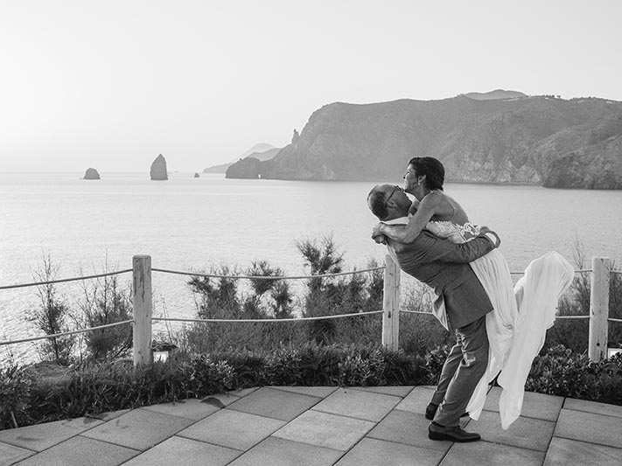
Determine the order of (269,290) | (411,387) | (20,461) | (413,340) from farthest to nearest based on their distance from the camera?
(269,290)
(413,340)
(411,387)
(20,461)

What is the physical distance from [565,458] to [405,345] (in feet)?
8.81

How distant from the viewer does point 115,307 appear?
11811 millimetres

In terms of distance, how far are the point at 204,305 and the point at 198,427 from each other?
10.1 meters

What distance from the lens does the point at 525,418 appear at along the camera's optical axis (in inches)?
171

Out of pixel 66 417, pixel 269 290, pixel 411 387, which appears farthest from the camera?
pixel 269 290

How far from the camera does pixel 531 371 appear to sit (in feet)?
16.8

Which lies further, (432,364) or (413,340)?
(413,340)

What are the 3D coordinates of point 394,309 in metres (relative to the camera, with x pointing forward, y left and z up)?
(5.68, -0.71, -0.65)

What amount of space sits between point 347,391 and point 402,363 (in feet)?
1.95

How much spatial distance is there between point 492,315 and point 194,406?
6.95 ft

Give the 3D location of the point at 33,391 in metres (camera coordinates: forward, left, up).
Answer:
(4.38, 1.80, -1.03)

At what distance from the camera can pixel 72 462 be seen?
360 cm

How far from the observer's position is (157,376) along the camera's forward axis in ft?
15.7

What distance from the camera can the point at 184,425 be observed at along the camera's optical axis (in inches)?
165

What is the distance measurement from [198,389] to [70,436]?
1019 millimetres

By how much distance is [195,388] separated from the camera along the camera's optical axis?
478 centimetres

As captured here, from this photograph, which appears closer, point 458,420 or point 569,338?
point 458,420

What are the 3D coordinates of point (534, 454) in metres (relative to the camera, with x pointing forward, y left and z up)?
(3.75, -1.25, -1.24)

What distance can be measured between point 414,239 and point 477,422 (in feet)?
4.94

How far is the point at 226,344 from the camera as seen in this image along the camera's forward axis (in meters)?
8.52

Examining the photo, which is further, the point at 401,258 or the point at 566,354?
the point at 566,354

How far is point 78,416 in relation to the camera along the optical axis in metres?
4.32
